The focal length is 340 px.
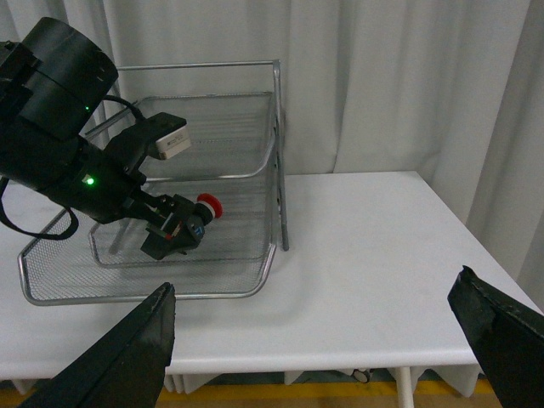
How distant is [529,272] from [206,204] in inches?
28.57

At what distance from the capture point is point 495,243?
74.7cm

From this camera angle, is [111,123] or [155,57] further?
[155,57]

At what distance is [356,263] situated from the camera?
0.509m

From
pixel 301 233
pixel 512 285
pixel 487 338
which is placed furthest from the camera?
pixel 301 233

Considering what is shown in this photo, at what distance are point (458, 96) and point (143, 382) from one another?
753 mm

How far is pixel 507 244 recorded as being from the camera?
0.726 m

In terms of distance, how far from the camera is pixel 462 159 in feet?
2.271

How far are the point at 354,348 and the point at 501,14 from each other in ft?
1.989

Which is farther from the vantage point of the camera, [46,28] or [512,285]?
[512,285]

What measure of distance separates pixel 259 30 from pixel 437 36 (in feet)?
1.045

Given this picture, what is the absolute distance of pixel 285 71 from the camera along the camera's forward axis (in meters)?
0.639

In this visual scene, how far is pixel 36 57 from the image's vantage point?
233 mm

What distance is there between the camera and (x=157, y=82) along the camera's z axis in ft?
2.075

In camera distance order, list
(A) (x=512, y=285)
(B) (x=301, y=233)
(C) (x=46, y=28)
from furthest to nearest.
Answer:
(B) (x=301, y=233), (A) (x=512, y=285), (C) (x=46, y=28)

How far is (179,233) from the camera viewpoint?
1.147 feet

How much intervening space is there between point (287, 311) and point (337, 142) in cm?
40.8

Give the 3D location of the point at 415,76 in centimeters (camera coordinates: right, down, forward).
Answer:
(27.1, -24.9, 63.8)

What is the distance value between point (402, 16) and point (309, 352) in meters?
0.578

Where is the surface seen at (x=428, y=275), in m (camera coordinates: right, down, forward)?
(0.223, 0.097, 0.481)

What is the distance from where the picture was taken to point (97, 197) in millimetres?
286

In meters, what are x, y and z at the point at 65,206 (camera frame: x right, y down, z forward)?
(-0.176, -0.002, 0.286)

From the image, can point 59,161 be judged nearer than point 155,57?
Yes
